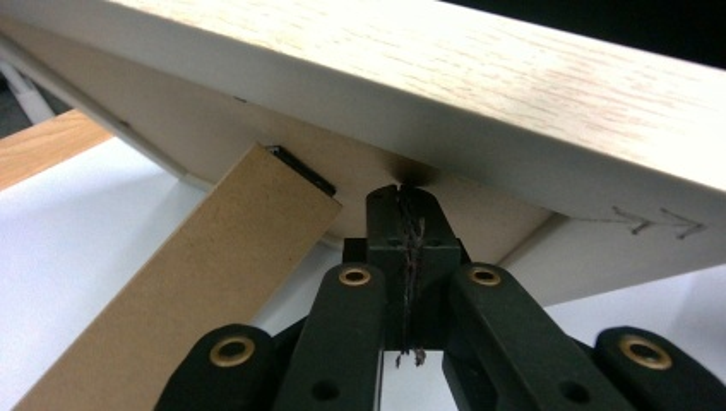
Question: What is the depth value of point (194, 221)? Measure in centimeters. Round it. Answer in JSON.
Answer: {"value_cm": 15}

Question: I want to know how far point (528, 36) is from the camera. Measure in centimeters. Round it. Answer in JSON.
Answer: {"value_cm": 6}

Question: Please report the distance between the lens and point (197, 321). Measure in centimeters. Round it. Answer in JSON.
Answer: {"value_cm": 15}

